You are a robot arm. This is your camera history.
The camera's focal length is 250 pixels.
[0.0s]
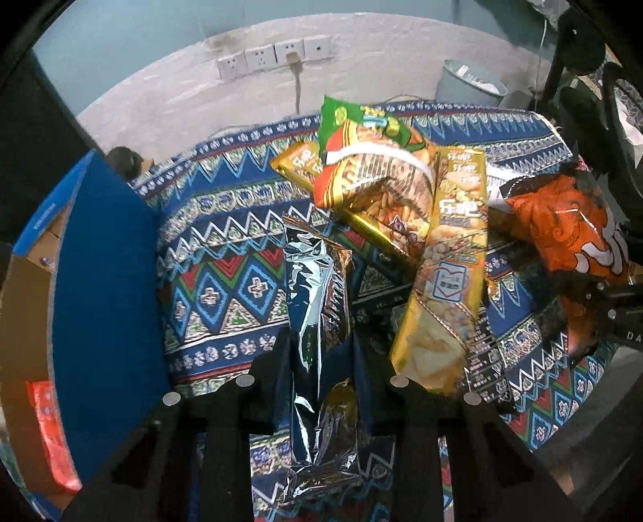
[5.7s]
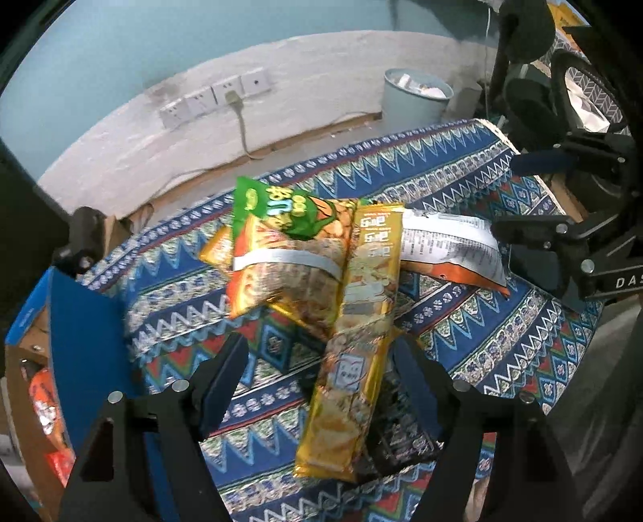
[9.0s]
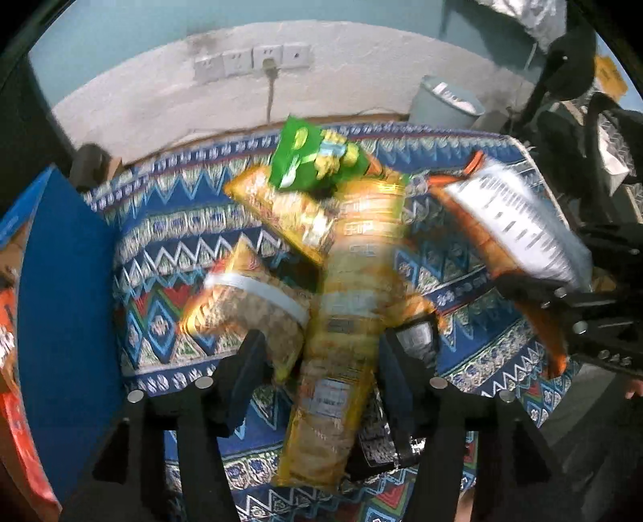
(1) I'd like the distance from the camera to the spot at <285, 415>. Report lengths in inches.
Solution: 6 inches.
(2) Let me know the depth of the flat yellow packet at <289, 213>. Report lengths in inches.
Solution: 7 inches.
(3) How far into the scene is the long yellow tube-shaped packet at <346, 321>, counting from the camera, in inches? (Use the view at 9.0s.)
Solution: 5 inches.
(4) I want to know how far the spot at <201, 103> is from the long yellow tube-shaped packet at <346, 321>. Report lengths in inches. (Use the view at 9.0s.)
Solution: 31 inches.
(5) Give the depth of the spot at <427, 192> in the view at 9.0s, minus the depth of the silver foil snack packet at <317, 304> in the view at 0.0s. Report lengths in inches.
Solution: 5 inches.
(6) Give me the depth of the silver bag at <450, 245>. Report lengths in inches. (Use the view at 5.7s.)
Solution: 8 inches.
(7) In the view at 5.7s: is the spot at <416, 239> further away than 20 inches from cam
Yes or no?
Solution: No.
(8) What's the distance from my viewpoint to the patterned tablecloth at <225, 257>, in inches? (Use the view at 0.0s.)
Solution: 7 inches.
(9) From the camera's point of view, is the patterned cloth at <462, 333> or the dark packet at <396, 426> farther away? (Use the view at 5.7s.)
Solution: The patterned cloth.
